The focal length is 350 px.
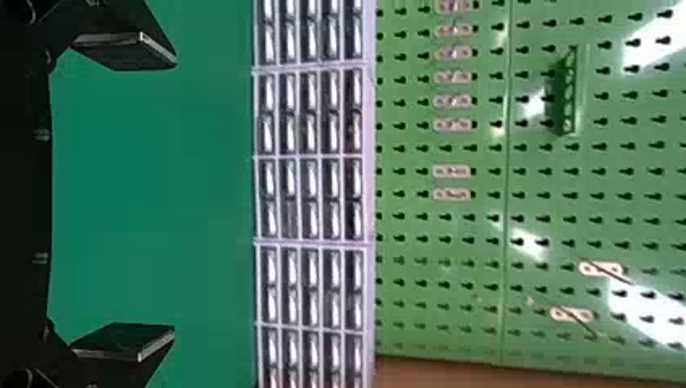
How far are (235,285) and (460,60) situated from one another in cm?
64.2

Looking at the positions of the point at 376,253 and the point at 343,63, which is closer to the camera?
the point at 343,63

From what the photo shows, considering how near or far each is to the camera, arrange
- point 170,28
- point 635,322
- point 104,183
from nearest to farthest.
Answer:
1. point 104,183
2. point 170,28
3. point 635,322

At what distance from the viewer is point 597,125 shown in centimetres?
69.5

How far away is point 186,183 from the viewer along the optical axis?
49.3 centimetres

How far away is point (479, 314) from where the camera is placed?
30.18 inches

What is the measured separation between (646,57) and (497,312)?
591mm

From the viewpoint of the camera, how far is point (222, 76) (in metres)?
0.581

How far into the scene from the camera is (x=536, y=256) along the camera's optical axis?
73.6cm

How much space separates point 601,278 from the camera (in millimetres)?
714

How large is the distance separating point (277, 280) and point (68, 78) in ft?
1.523

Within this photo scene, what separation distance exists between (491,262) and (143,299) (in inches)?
25.76

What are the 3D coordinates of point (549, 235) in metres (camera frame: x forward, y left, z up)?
(0.727, -0.428, -0.080)

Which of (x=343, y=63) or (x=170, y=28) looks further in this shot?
(x=343, y=63)

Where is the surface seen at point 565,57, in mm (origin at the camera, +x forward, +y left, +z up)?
(680, -434, 275)

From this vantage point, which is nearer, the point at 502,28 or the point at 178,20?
the point at 178,20

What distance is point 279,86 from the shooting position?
66.0 cm

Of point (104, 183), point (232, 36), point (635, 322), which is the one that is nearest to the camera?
point (104, 183)

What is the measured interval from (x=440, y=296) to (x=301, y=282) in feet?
1.068

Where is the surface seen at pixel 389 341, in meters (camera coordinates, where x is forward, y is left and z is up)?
(0.814, -0.104, -0.339)

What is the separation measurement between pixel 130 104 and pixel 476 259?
68.9 centimetres

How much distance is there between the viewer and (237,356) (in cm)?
62.8

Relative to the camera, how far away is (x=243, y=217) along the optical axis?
651 millimetres
